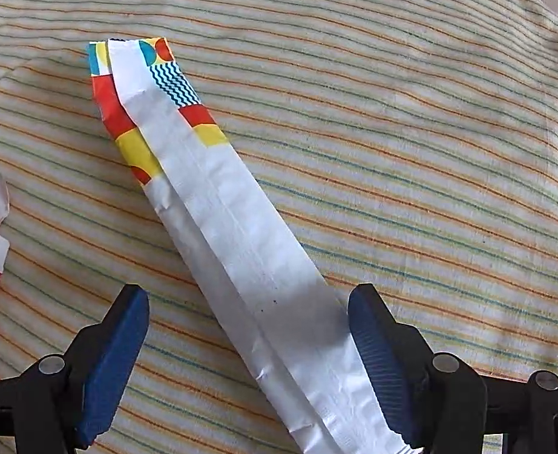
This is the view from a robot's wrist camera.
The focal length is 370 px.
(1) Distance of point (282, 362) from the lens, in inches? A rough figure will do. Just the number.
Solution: 4
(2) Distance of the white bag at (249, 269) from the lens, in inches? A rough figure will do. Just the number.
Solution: 5
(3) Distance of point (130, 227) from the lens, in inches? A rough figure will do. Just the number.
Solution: 5
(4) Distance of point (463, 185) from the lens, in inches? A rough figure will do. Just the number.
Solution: 6
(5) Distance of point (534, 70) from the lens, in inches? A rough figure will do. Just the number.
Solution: 6
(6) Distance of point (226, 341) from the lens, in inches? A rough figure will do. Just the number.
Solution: 5
